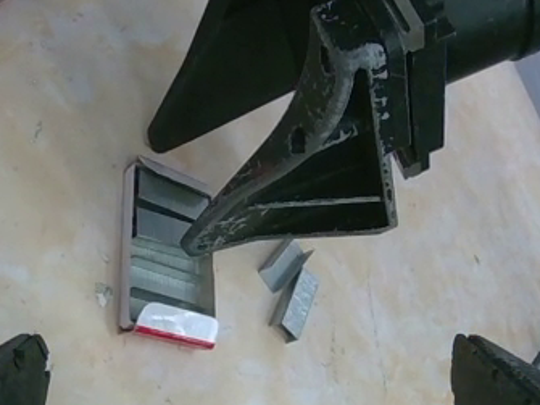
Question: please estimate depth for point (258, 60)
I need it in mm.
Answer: 271 mm

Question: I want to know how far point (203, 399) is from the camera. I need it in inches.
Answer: 10.4 in

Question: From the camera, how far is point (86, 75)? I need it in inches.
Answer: 11.2 in

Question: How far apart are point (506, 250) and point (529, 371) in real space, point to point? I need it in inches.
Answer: 17.4 in

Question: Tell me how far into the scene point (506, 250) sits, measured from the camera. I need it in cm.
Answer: 53.9 cm

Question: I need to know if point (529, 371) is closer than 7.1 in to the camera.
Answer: yes

